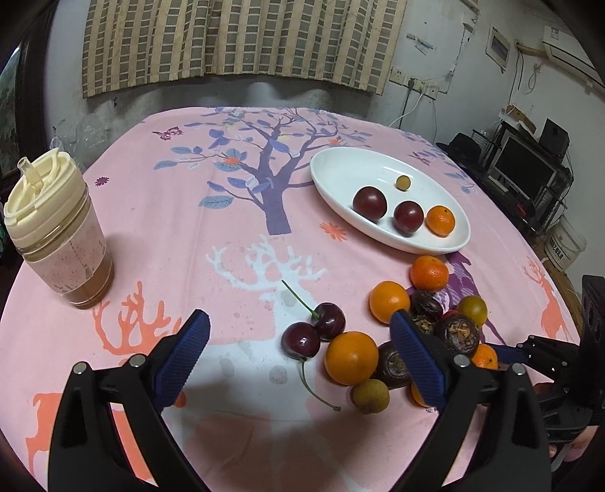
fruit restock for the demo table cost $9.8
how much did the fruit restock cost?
The fruit restock cost $9.8.
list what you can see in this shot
There's a white plate, cherries, small orange fruits, other dark and greenish fruits, a cream-lidded bottle, a printed pink tablecloth, a curtain, a monitor, a bucket, an air conditioner and black gripper parts with blue pads.
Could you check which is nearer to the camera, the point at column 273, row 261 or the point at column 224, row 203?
The point at column 273, row 261
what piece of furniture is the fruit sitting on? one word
Table
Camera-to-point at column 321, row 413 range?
13.0 centimeters
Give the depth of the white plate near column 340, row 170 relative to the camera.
35.5 centimeters
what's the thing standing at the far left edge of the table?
It's a clear bottle or cup with a cream lid and some brown stuff in the bottom.
